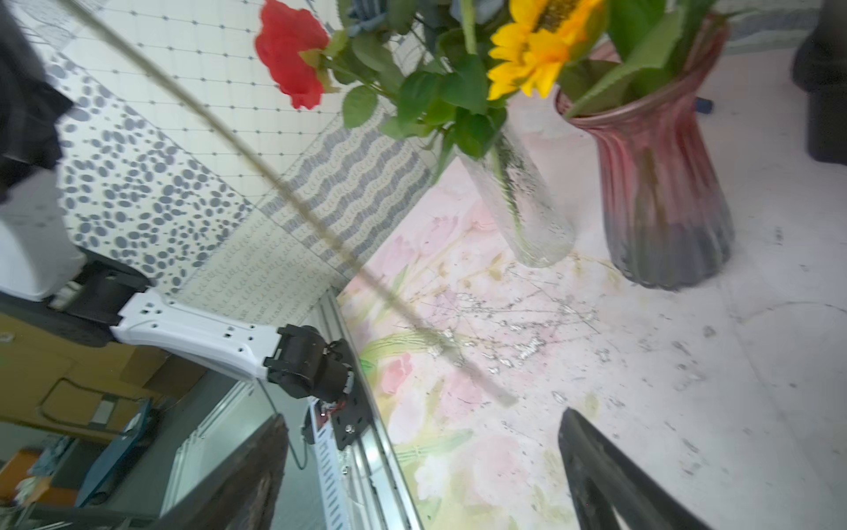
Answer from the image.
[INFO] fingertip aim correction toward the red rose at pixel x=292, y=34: left 0.12 metres and up 0.14 metres
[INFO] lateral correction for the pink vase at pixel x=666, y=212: right 0.20 metres
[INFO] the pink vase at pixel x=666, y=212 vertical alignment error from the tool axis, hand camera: up 0.01 metres
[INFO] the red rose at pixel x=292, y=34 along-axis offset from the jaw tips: 0.27 metres
